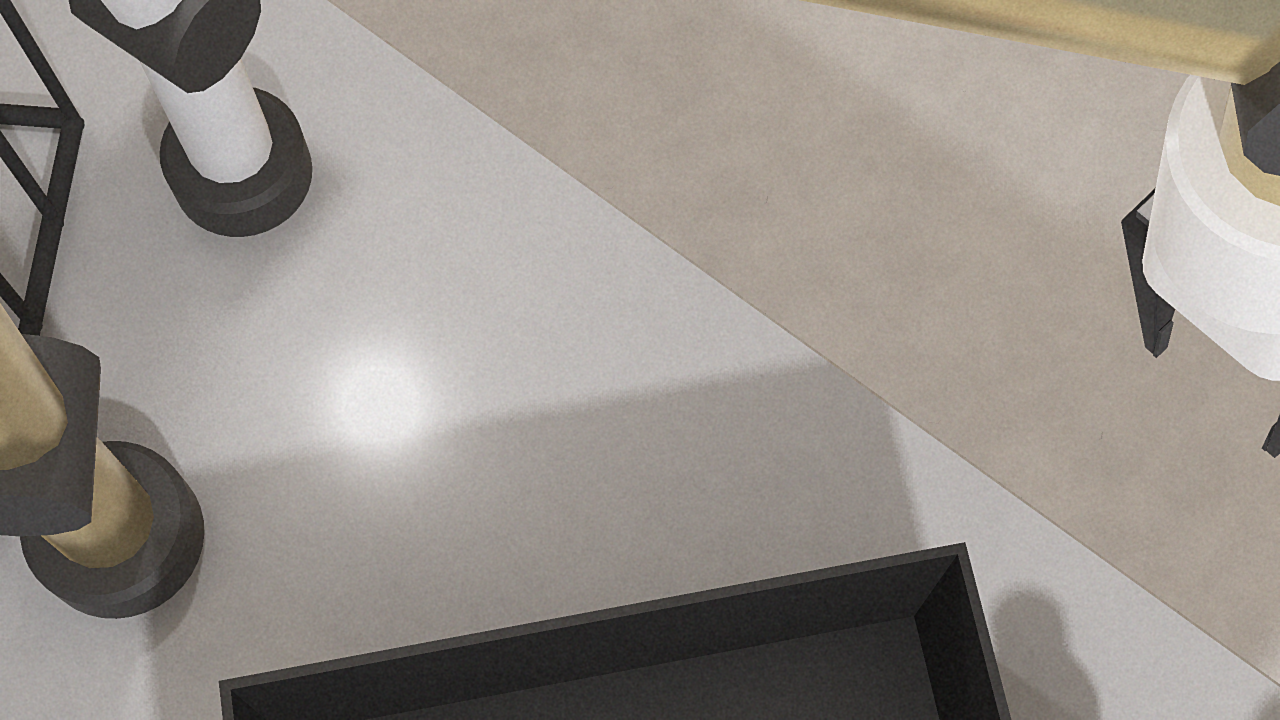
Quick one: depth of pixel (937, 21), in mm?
Close to 391 millimeters.
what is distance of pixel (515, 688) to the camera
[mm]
Approximately 812 millimeters.
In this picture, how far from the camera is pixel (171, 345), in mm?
Looks like 878 millimeters.
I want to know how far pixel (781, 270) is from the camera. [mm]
The camera is 1606 millimeters from pixel (781, 270).
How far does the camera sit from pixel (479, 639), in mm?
Its depth is about 708 millimeters.
